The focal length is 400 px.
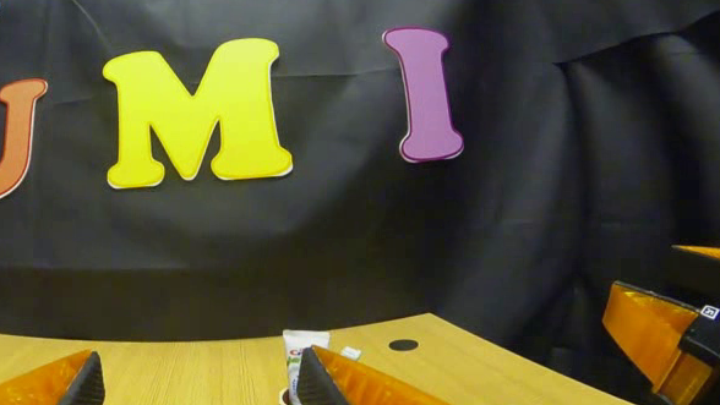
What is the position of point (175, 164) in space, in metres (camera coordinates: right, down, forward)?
(-0.227, -0.055, 0.447)

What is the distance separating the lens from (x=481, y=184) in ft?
1.838

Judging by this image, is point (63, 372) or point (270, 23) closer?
point (63, 372)

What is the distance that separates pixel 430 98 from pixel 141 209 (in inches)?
16.88

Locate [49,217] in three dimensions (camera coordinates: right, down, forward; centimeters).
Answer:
(-40.1, 2.4, 39.5)

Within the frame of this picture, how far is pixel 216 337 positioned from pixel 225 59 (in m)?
0.428

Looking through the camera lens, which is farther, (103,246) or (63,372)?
(103,246)

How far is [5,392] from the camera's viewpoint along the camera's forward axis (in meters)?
0.071

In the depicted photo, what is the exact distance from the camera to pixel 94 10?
0.381 meters

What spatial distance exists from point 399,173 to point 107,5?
477mm

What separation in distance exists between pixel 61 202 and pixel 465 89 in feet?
1.953

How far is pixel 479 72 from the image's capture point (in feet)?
1.769

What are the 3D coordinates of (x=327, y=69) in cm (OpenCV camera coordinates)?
(-3.3, -20.2, 50.3)

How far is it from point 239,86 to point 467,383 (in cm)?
50.0

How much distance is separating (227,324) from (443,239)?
337mm

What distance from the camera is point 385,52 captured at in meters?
0.518

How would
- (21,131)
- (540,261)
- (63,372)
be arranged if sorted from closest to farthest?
(63,372)
(21,131)
(540,261)

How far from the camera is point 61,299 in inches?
15.68

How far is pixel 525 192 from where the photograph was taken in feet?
1.808

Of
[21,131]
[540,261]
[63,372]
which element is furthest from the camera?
[540,261]

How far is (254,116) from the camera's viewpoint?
0.473 metres

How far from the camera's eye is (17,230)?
375 mm
